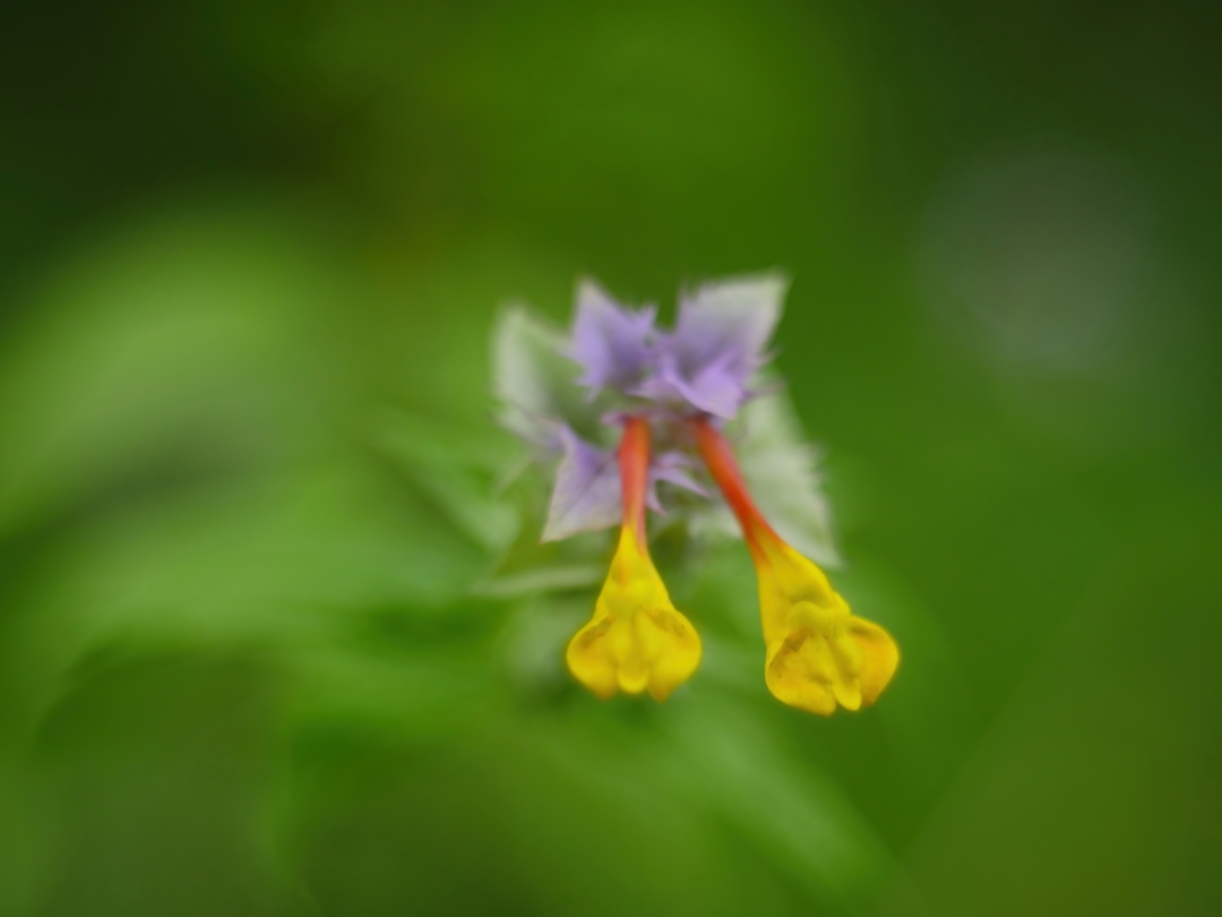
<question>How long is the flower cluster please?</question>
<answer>26 mm</answer>
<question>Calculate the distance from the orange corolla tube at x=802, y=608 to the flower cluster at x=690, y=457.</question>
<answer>15 mm</answer>
